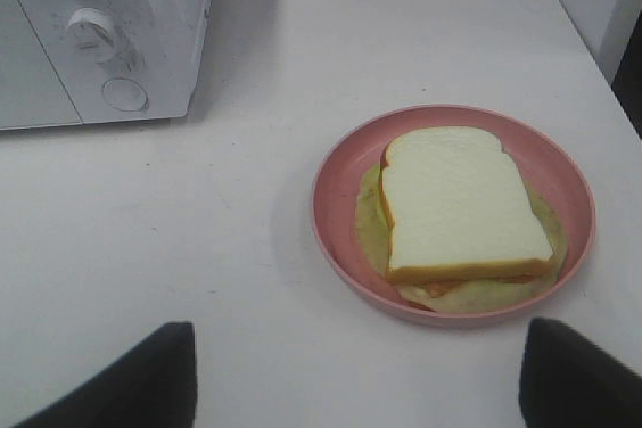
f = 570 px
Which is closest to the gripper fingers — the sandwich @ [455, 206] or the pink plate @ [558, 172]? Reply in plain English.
It's the sandwich.
